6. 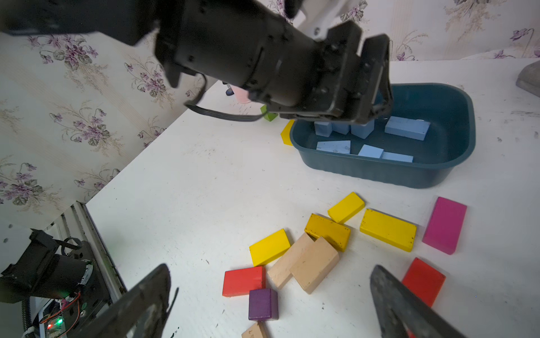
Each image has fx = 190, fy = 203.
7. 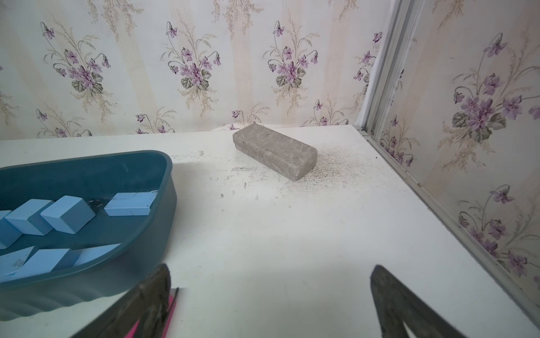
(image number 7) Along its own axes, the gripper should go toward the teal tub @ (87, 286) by 16.7 centimeters left and 7.7 centimeters down.
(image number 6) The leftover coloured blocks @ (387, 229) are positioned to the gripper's right.
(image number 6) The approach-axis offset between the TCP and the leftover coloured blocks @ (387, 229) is 12.7 centimeters.
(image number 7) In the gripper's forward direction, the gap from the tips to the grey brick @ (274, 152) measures 24.1 centimeters.
